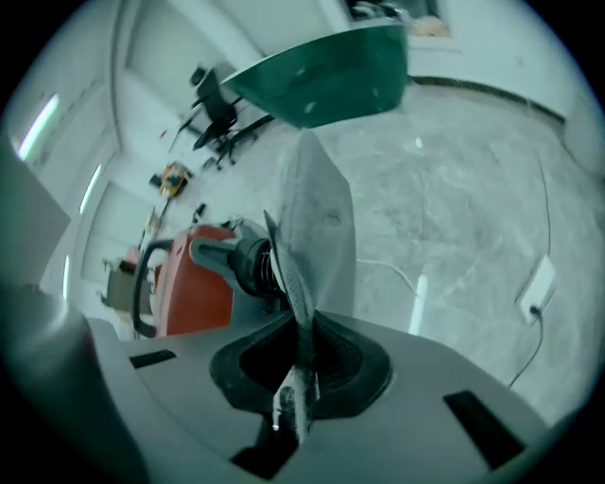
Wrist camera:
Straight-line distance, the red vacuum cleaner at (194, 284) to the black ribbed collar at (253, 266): 64 mm.
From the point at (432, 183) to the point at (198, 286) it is 690 mm.
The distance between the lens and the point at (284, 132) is 1090 mm.
